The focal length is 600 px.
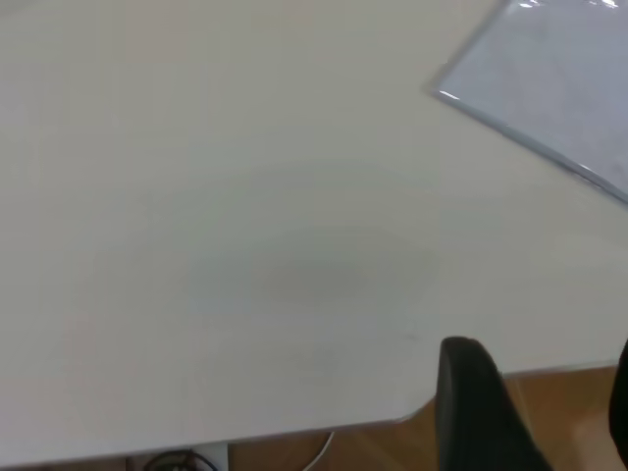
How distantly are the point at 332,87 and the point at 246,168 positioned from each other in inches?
4.41

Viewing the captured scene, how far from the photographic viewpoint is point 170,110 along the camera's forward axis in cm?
53.7

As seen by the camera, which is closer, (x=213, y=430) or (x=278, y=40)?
(x=213, y=430)

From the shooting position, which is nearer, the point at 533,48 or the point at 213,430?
the point at 213,430

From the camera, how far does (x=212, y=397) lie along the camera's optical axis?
43.2cm

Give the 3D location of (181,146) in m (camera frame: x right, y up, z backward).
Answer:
(-0.121, 0.083, -0.521)

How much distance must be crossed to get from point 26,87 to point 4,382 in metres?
0.267

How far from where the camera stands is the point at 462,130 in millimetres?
527

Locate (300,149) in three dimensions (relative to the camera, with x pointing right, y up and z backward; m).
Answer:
(-0.017, 0.081, -0.520)

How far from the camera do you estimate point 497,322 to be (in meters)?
0.455

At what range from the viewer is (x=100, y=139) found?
0.524 meters

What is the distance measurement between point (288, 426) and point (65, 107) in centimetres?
34.2

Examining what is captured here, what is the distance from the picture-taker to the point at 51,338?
0.451m

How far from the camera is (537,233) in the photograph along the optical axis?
48.6 centimetres

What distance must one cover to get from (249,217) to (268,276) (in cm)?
5.5

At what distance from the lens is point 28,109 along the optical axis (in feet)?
1.764

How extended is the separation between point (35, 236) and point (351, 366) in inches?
10.72

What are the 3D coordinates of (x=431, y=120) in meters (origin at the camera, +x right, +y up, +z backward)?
(0.098, 0.108, -0.532)

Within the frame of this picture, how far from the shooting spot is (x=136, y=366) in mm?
442

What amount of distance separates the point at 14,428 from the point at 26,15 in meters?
0.391
